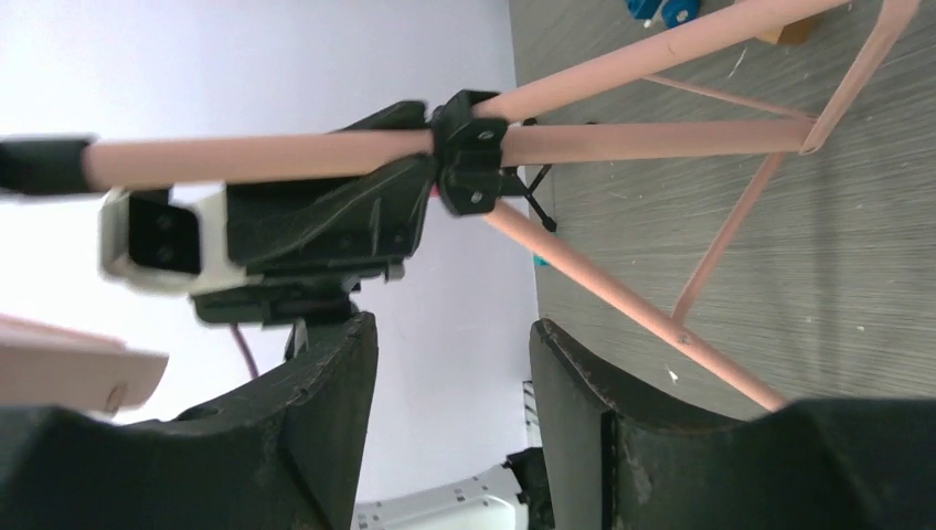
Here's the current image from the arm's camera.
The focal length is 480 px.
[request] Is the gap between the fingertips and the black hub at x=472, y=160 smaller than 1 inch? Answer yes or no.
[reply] no
